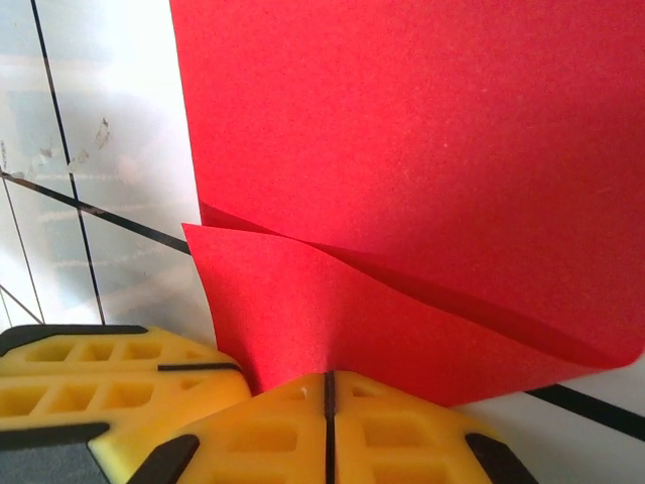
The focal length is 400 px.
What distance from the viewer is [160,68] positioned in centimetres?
10.2

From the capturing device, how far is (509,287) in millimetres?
61

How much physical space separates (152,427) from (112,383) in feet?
0.061

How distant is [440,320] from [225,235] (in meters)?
0.058

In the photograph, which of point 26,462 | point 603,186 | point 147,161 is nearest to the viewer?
point 603,186

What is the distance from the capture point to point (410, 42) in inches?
2.39

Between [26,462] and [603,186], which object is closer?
[603,186]

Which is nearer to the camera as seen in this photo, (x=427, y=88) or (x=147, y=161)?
(x=427, y=88)

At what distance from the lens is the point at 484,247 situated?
6.2cm

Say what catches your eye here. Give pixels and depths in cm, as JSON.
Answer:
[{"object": "sheet", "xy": [423, 130], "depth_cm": 6.3}]

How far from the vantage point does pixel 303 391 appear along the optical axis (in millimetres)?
80

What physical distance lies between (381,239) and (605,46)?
1.64 inches

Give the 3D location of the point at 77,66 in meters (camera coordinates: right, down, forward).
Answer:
(-0.081, -0.060, 0.131)

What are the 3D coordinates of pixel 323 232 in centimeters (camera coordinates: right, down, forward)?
(0.0, -0.3, 8.2)

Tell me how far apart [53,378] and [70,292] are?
126 millimetres

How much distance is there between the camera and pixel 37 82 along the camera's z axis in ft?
0.506

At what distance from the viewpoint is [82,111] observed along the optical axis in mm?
138

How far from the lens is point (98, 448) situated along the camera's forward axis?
7.9cm
